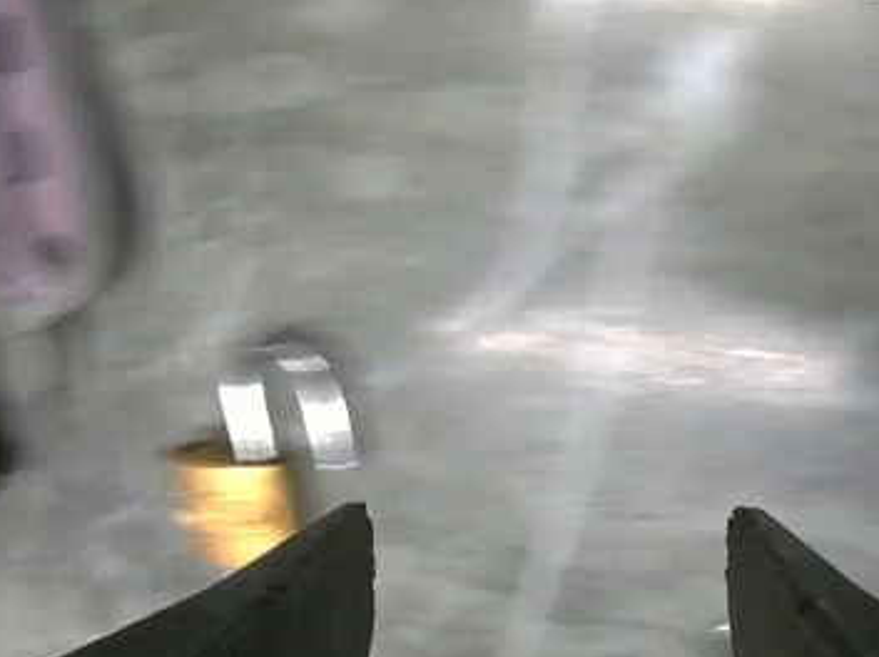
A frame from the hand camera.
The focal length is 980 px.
> How far is the padlock from my fingertips?
About 12.2 cm.
